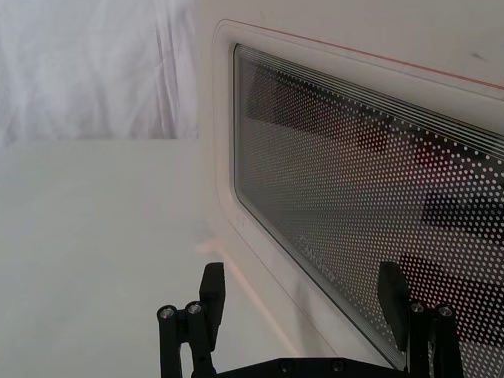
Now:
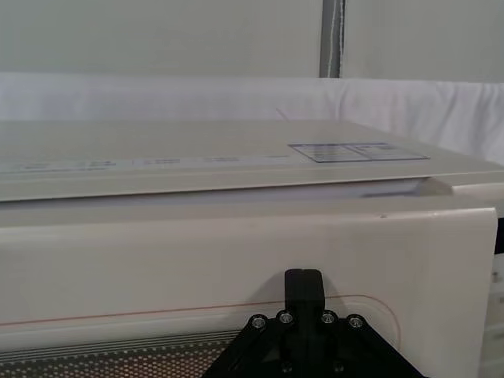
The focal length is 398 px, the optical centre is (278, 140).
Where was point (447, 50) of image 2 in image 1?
out of view
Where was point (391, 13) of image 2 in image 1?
out of view
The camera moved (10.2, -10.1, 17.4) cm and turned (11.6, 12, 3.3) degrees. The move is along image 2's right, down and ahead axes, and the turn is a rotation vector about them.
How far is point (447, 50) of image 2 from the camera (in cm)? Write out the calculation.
Match in image 1: out of view, so can't triangulate
Estimated depth ≈ 86.5 cm
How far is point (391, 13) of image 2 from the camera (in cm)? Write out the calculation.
Match in image 1: out of view, so can't triangulate
Estimated depth ≈ 82.3 cm
